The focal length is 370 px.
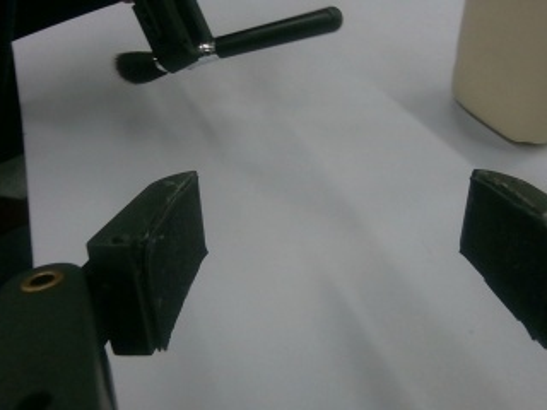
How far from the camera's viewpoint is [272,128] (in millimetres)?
279

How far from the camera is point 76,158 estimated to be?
304 millimetres

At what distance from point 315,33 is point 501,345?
17.1cm

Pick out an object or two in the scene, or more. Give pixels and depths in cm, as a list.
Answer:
- brush (270, 29): 19.2 cm

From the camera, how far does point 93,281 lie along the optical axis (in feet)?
0.24

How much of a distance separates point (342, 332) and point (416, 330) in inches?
1.35

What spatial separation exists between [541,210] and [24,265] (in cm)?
34.1

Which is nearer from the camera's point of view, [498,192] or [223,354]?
[498,192]

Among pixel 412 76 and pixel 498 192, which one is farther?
pixel 412 76

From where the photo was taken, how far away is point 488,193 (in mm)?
87

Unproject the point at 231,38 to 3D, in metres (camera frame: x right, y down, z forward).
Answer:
(-0.022, -0.091, 0.204)

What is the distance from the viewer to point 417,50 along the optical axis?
30.5cm

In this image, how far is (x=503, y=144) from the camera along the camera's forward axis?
0.734 feet

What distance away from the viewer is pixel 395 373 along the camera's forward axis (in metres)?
0.16

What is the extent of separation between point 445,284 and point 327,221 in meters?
0.07

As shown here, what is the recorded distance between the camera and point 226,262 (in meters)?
0.21

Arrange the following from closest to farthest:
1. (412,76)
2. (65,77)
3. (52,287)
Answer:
(52,287), (412,76), (65,77)

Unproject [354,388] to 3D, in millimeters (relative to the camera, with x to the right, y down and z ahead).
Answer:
(36, 80, 158)
